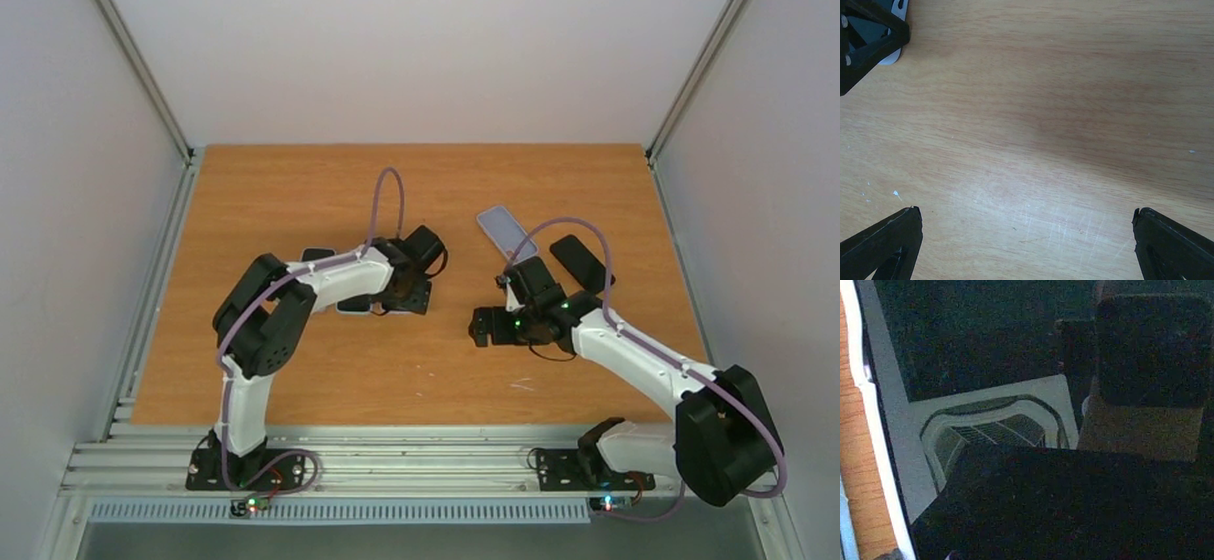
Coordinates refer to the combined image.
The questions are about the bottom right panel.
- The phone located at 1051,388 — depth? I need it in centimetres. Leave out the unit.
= 8.4
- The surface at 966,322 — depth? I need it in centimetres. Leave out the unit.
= 8.7
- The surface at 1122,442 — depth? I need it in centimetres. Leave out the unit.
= 8.3
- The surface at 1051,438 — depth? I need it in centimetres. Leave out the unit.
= 8.5
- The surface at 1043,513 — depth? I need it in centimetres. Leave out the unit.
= 8.8
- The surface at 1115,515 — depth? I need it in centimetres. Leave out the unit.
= 8.4
